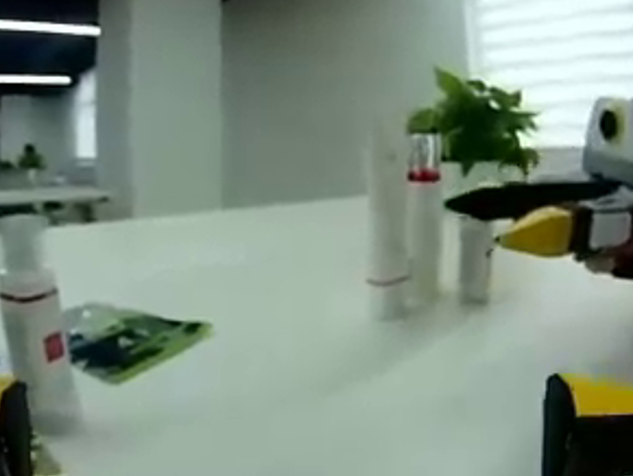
(1) Tell me: point (359,123) or point (77,62), which is nearer the camera?
Solution: point (359,123)
(2) Find the depth of point (546,101).
Solution: ~2.26 m
(3) Could you work out the distance between point (607,293) and point (546,101)?
Solution: ~2.22 m
(4) Which sits closer to the camera, point (265,42) or point (607,293), in this frame?
Solution: point (607,293)
(5) Can you tell if point (273,7) is more than 1 m away from the camera?
Solution: yep
(6) 0.5 m — is point (164,424) closer than that to the camera?
Solution: yep
(7) What is the Euclidean distance between point (265,42) and point (77,62)?
Solution: ~2.81 m
